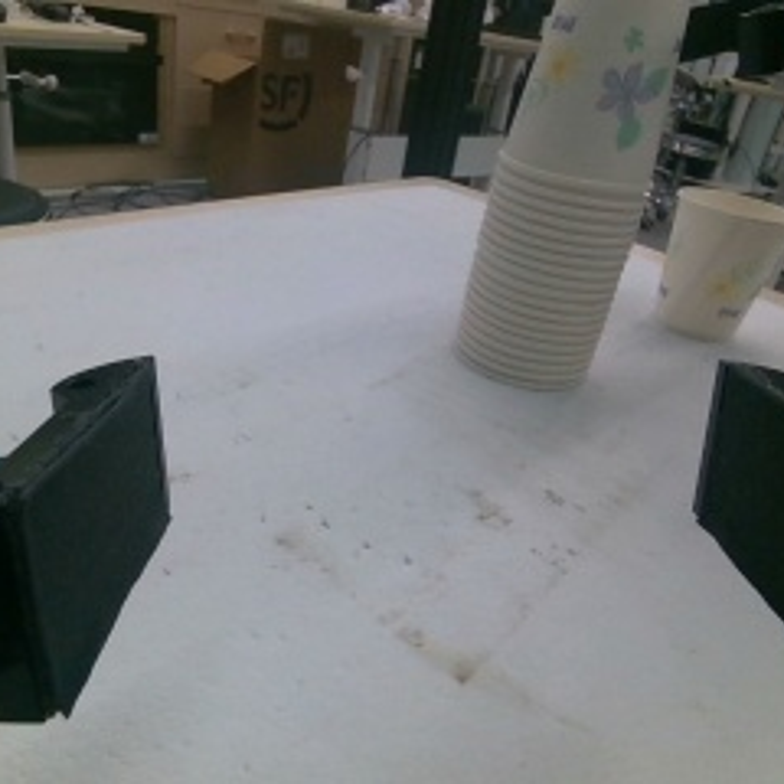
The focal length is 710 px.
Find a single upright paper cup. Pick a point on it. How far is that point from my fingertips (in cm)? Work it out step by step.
Where the fingertips would meet: pixel (430, 438), depth ≈ 11.4 cm
Single upright paper cup: pixel (723, 259), depth ≈ 42.2 cm
Forward = object depth - fingertip depth = 42.2 - 11.4 = 30.8 cm
Right of the fingertips ≈ 20.1 cm
Down from the fingertips ≈ -8.6 cm
Total distance = sqrt(forward^2 + right^2 + down^2) = sqrt(30.8^2 + 20.1^2 + (-8.6)^2) = 37.8 cm
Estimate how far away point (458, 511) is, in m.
0.256
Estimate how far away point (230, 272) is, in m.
0.424
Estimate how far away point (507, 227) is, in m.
0.327
